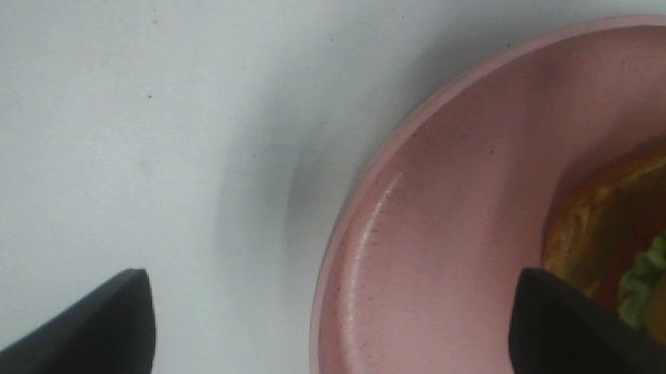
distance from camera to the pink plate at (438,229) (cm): 21.1
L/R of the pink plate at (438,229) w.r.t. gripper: right
